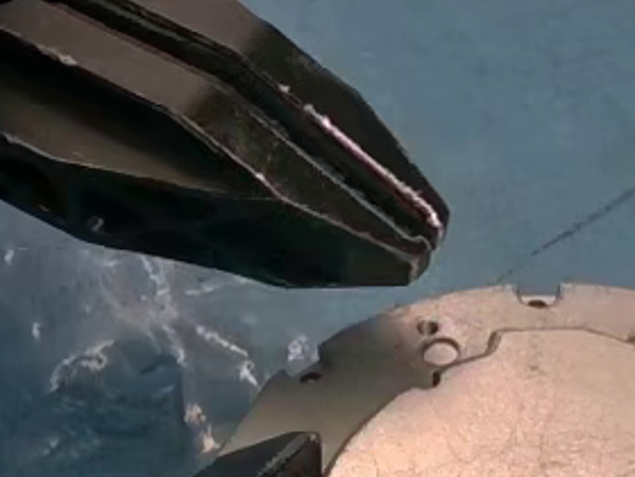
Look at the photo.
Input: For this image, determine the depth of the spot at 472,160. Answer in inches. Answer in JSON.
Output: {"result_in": 8.4}
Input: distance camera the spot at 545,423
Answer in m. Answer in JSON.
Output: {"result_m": 0.100}
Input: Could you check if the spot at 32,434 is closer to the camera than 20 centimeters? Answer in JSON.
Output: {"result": true}
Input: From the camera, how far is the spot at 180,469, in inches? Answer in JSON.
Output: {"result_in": 6.1}
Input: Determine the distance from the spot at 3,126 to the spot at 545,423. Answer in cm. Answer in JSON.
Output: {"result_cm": 6.6}
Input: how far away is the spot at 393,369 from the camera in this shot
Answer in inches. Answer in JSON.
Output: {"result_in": 4.5}
